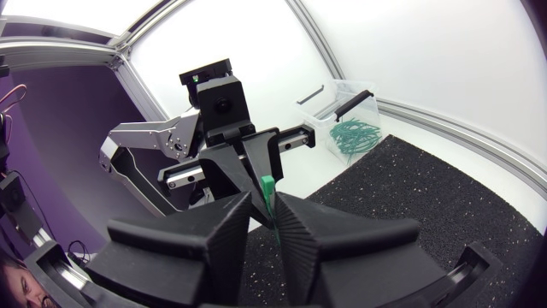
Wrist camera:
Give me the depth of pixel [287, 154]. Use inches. 30.5 in.
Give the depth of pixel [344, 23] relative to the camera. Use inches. 20.7 in.
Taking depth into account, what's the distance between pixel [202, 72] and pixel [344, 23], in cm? 56.5 cm.
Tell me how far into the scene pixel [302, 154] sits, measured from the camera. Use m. 0.711 m.
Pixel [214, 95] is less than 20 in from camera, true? Yes.
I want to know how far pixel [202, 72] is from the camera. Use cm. 21.1 cm.
